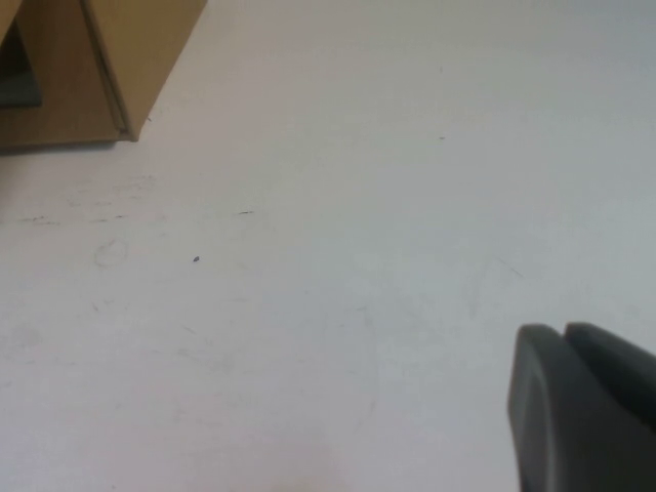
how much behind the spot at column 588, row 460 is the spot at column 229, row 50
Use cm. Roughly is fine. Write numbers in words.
forty-eight centimetres

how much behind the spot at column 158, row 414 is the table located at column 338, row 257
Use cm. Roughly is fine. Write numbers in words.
six centimetres

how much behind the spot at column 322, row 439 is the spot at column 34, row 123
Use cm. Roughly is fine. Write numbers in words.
seventeen centimetres

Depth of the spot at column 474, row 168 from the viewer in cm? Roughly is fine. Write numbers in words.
thirty-eight centimetres

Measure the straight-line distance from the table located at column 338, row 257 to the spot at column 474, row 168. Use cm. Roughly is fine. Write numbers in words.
eleven centimetres

